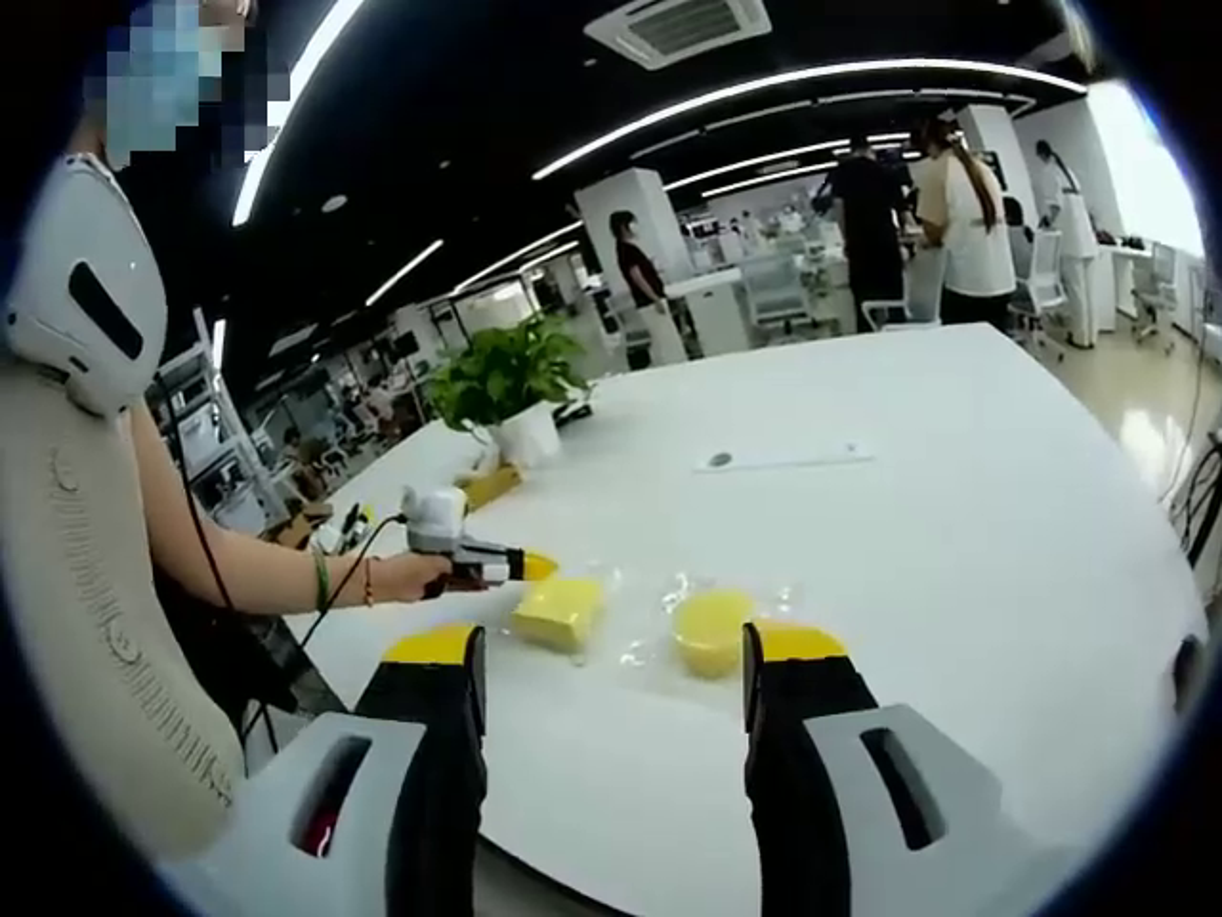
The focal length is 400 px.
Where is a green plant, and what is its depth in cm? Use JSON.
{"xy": [510, 371], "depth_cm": 80.6}
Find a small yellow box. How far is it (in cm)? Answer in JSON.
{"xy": [558, 612], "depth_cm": 40.7}
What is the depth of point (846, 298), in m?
2.549
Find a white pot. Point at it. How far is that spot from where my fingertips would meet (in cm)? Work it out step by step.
Where the fingertips would meet: pixel (648, 616), depth ≈ 12.8 cm
White pot: pixel (527, 438), depth ≈ 87.1 cm
Ahead = object depth - fingertip depth = 87.1 - 12.8 = 74.3 cm
Right of the fingertips ≈ -20.1 cm
Down from the fingertips ≈ -8.5 cm
Straight-line distance = √(ahead² + right² + down²) = √(74.3² + (-20.1)² + (-8.5)²) = 77.4 cm
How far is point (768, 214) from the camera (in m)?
5.370
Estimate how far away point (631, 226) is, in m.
2.901
